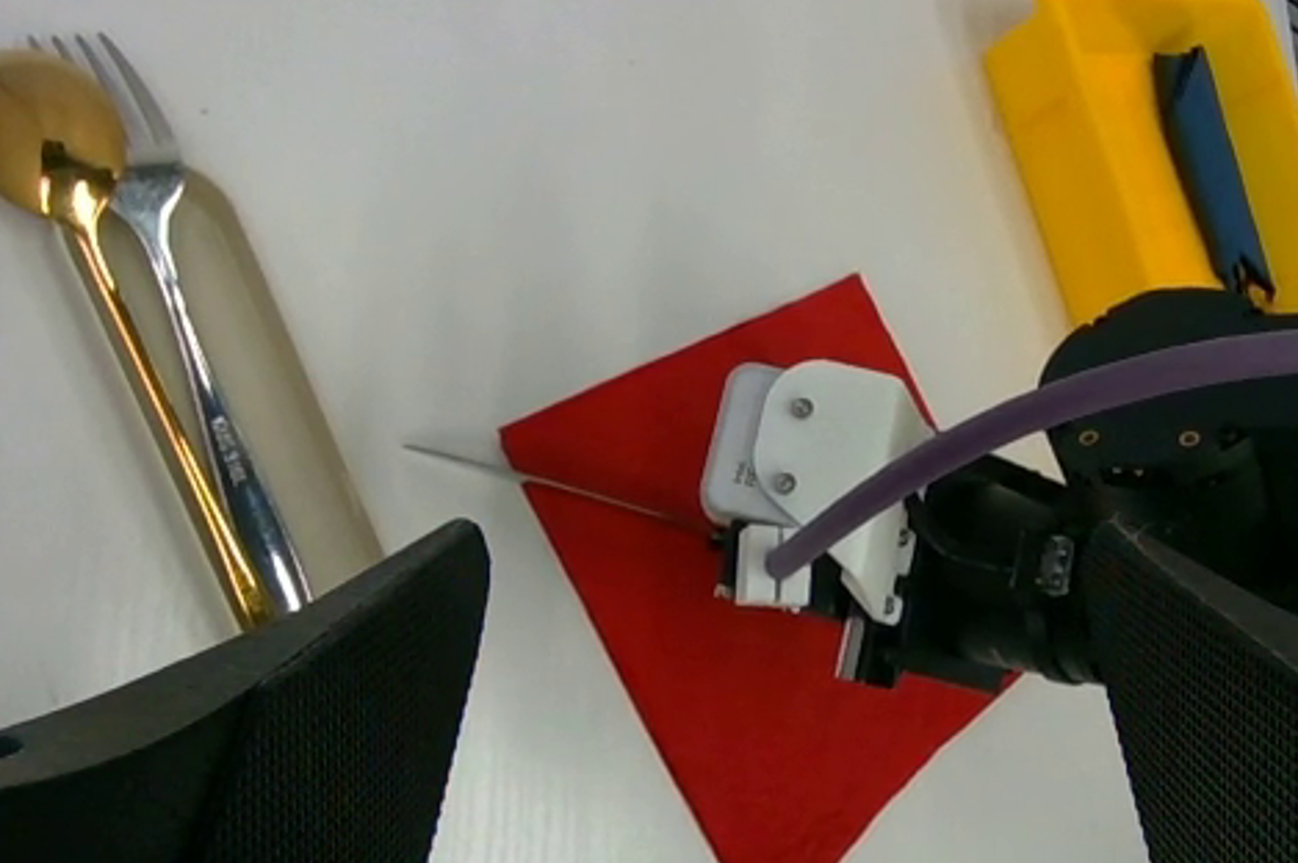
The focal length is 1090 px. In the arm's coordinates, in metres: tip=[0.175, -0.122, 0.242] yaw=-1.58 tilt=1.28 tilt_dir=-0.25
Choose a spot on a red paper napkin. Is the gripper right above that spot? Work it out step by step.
Red paper napkin: at (784, 756)
Where the gripper would land: (317, 683)
Error right in the image ≈ 0.172 m
Error up in the image ≈ -0.018 m
Image right, in the arm's axes = (cos(yaw), sin(yaw)) = (cos(-1.58), sin(-1.58)) = (-0.009, -1.000)
Image up, in the arm's axes = (-sin(yaw), cos(yaw)) = (1.000, -0.009)
Move = error right × image right + error up × image up = 0.172 × (-0.009, -1.000) + (-0.018) × (1.000, -0.009) = (-0.020, -0.172) m
Target = tip + move = (0.175, -0.122) + (-0.020, -0.172) = (0.155, -0.294) m
Distance to move = √((-0.020)² + (-0.172)²) = 0.173 m
Lined up (within 0.02 m)? 0.173 ≥ 0.02, so no
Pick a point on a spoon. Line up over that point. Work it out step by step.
Spoon: at (34, 125)
Where the gripper would land: (317, 683)
Error right in the image ≈ -0.098 m
Error up in the image ≈ 0.143 m
Image right, in the arm's axes = (cos(yaw), sin(yaw)) = (cos(-1.58), sin(-1.58)) = (-0.009, -1.000)
Image up, in the arm's axes = (-sin(yaw), cos(yaw)) = (1.000, -0.009)
Move = error right × image right + error up × image up = -0.098 × (-0.009, -1.000) + 0.143 × (1.000, -0.009) = (0.144, 0.097) m
Target = tip + move = (0.175, -0.122) + (0.144, 0.097) = (0.319, -0.025) m
Distance to move = √(0.144² + 0.097²) = 0.174 m
Lined up to begin with (within 0.02 m)? 0.174 ≥ 0.02, so no
